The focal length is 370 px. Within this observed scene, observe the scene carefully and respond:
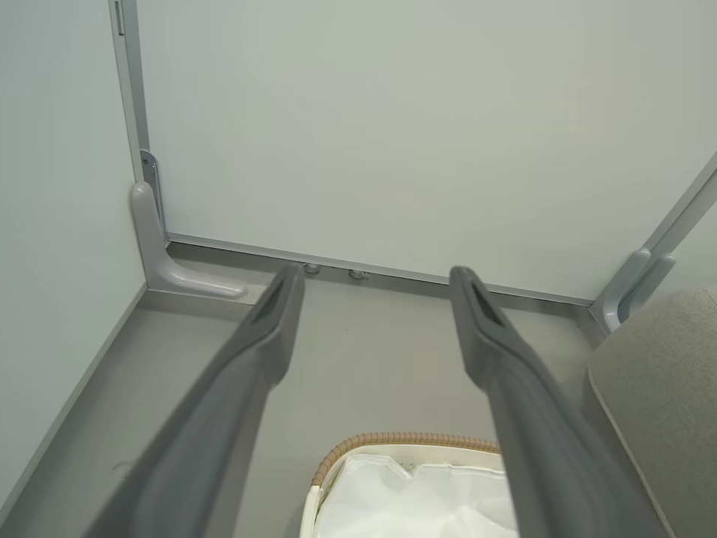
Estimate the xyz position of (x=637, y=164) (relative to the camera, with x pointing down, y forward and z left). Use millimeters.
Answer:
(-186, 611, -498)

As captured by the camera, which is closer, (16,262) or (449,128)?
(16,262)

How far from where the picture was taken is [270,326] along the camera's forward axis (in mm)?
84

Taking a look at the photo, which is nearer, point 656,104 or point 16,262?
point 16,262

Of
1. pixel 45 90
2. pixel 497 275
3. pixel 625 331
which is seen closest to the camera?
pixel 45 90

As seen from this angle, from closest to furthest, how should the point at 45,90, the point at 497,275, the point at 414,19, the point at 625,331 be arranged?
the point at 45,90
the point at 414,19
the point at 625,331
the point at 497,275

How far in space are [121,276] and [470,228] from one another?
585mm

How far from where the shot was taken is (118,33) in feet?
1.247

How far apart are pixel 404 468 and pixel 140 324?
1.602 feet

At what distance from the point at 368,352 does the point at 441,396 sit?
150 millimetres

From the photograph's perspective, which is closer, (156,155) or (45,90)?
(45,90)

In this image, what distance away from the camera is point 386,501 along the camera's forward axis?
0.428 meters

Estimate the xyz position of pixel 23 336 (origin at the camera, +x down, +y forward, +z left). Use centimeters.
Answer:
(6.4, 33.4, 31.4)

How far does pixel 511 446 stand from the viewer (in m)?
0.067

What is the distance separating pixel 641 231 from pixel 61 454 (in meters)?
1.029

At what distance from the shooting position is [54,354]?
385 mm

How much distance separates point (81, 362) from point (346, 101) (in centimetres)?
49.8

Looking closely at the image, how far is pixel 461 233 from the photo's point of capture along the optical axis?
69.8 cm

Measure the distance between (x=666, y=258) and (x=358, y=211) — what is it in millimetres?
666

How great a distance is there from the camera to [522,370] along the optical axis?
0.071 metres

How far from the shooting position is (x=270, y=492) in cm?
47.4

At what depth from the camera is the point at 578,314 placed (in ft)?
2.866

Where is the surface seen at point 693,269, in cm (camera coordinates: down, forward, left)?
(0.2, 76.3, -75.0)
